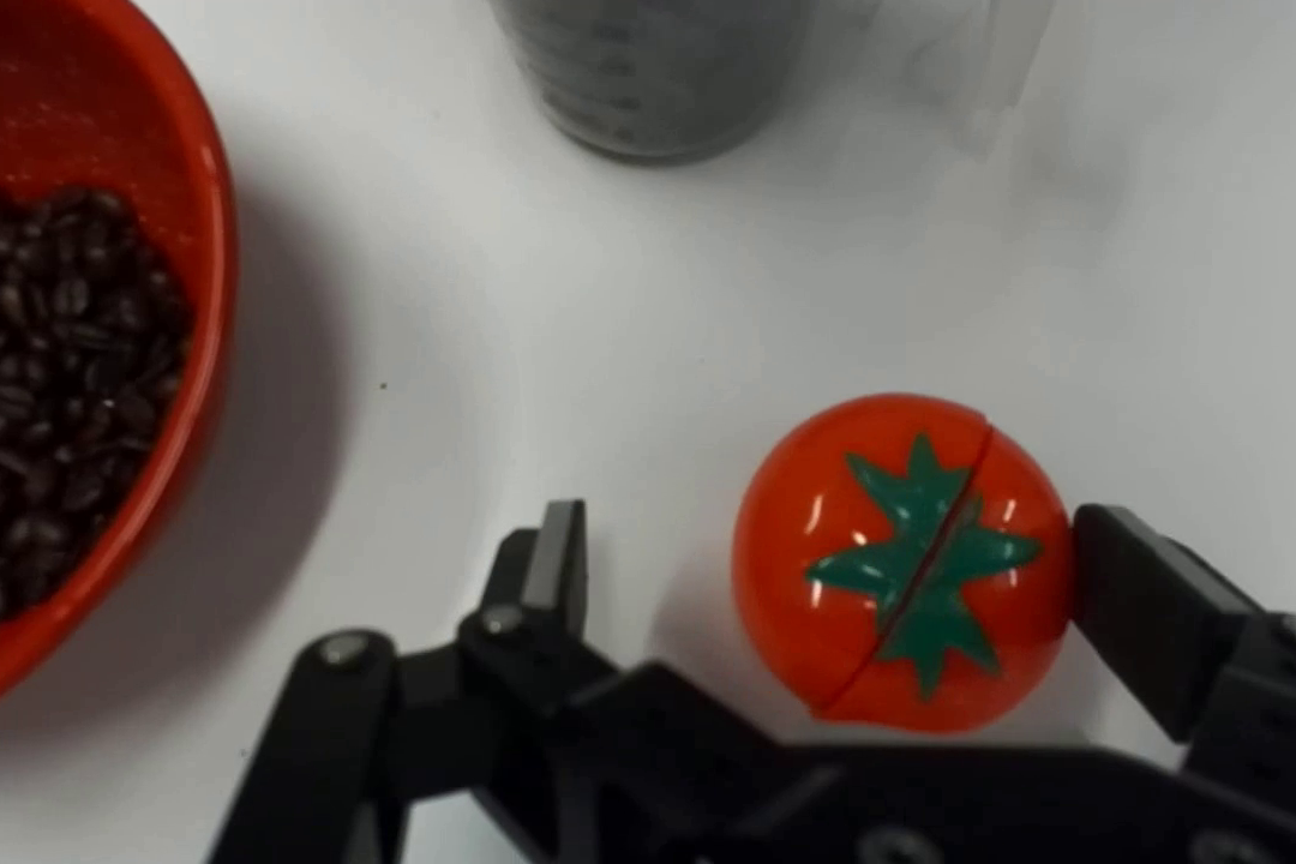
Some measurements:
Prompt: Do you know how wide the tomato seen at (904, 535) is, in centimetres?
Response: about 5.6 centimetres

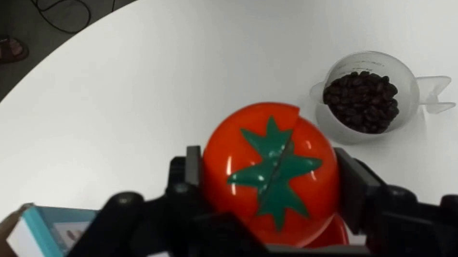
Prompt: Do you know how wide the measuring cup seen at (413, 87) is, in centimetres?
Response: about 8.0 centimetres

